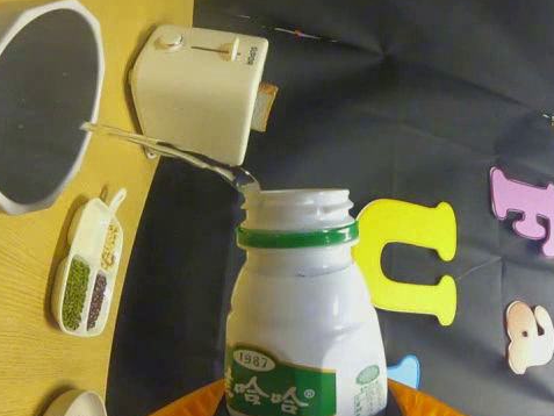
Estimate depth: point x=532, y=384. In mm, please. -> approx. 693 mm
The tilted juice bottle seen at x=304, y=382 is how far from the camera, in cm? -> approx. 9.2 cm
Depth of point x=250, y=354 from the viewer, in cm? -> approx. 9.8 cm
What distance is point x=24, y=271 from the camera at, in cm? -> approx. 25.3 cm
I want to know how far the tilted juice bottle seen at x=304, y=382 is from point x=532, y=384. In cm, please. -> approx. 97.3 cm
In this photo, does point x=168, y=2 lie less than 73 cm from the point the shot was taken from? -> yes
